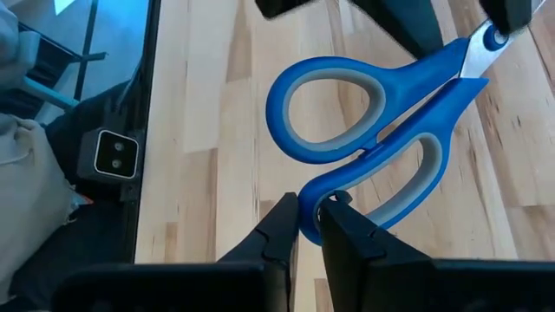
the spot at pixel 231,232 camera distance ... 9.7 inches
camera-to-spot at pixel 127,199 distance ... 11.8 inches
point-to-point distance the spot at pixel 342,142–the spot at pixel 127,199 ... 11.0 inches
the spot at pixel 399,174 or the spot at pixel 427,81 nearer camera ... The spot at pixel 427,81
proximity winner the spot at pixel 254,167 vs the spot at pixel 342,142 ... The spot at pixel 342,142
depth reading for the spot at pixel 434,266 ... 1.5 inches
